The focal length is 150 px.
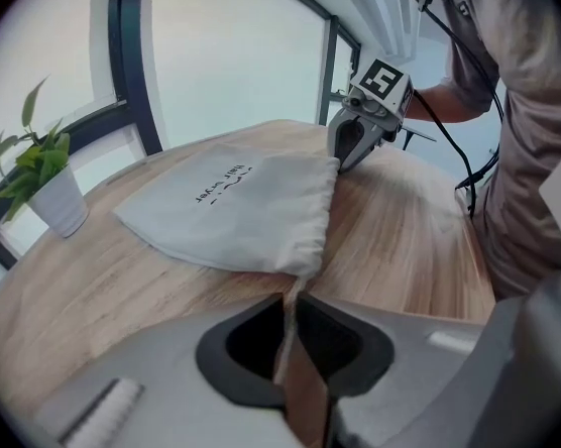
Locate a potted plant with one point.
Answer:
(49,185)

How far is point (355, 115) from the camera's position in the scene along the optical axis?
206 millimetres

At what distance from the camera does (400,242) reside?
0.140 metres

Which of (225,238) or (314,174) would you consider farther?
(314,174)

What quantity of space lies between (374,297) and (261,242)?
0.344 feet

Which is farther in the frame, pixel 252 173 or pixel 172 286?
pixel 252 173

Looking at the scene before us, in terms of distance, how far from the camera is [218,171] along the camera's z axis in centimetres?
21.8

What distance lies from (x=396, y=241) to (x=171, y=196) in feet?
0.901

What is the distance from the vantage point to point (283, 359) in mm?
92

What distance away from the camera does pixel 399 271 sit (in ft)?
0.380

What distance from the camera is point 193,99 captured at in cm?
55.7

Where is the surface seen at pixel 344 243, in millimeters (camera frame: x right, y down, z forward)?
(62, 19, 140)

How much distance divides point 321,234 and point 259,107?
1.064m

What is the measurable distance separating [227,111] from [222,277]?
37.00 inches

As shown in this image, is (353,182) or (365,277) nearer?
(365,277)

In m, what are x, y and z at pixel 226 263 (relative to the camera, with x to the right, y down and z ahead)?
(-0.046, 0.034, 0.126)

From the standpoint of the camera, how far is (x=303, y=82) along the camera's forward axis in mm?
966

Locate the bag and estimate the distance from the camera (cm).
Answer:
[234, 210], 15.6 cm

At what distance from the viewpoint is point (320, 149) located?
0.331 m
